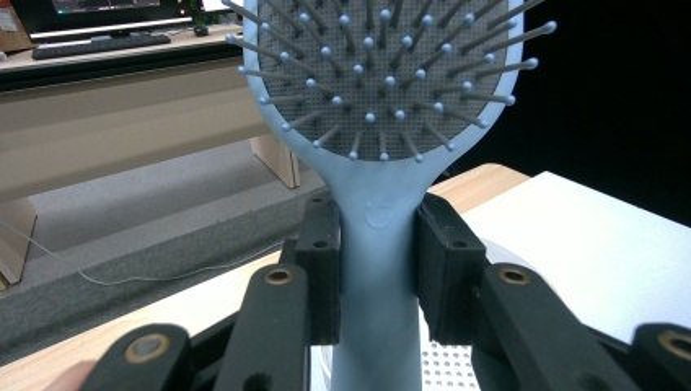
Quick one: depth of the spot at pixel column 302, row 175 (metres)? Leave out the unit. 1.99
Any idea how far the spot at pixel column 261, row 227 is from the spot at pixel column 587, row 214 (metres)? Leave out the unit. 1.34
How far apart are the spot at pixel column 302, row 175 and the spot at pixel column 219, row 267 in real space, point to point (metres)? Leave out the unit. 0.77
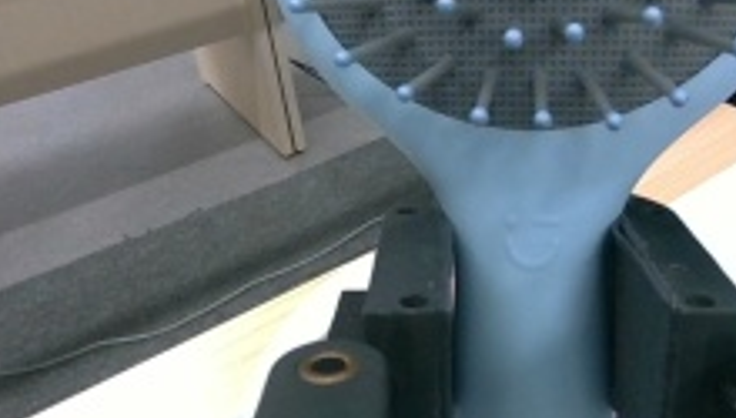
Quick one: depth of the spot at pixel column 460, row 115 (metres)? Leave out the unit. 0.09
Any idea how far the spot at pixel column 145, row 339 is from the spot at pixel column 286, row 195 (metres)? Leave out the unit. 0.47
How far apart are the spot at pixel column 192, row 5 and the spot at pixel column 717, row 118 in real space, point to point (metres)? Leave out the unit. 1.23
